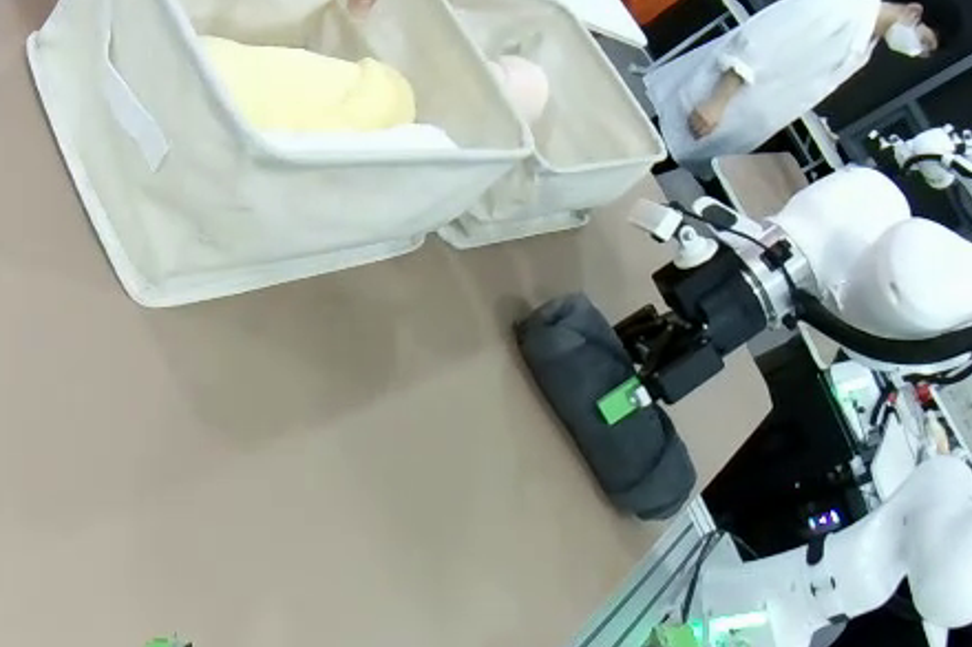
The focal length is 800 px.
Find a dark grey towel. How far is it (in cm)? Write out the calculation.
Pixel: (575, 354)
Opposite edges: (543, 305), (673, 513)
Size in pixels = √((673 - 543)² + (513 - 305)²) = 245 px
Physical size ≈ 21.3 cm
Depth = focal length × physical size / size in pixels = 800 × 21.3 / 245 = 69.6 cm
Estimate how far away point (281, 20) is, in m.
0.574
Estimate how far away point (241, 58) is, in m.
0.463
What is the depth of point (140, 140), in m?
0.389
